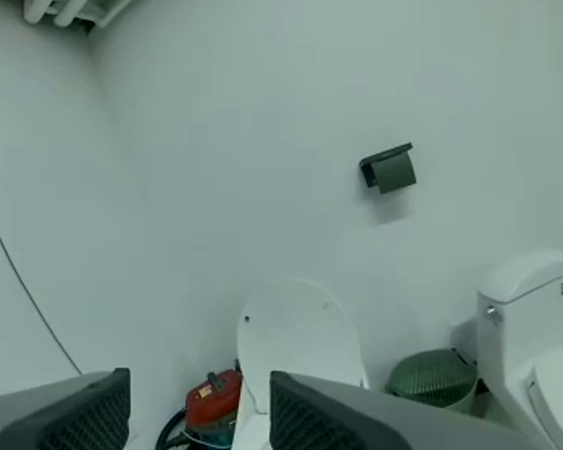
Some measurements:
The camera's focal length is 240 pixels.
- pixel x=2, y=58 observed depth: 51.9 cm
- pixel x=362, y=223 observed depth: 99.4 cm
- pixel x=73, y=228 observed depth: 71.9 cm
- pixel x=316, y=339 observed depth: 70.7 cm
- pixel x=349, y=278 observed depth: 101.8 cm
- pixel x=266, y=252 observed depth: 107.3 cm
